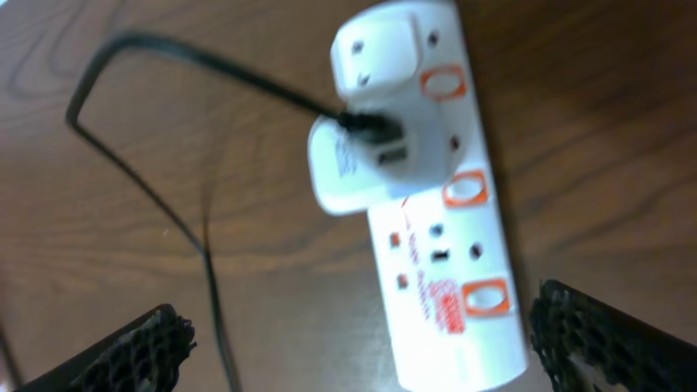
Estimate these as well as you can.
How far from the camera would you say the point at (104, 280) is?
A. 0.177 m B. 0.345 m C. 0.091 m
B
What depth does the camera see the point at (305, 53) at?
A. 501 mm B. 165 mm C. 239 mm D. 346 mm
C
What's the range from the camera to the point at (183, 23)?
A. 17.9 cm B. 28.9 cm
B
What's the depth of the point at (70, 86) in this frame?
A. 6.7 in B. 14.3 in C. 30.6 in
B
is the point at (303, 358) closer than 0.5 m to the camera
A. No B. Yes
B
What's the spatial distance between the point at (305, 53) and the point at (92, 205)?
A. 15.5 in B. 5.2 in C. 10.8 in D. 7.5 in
C
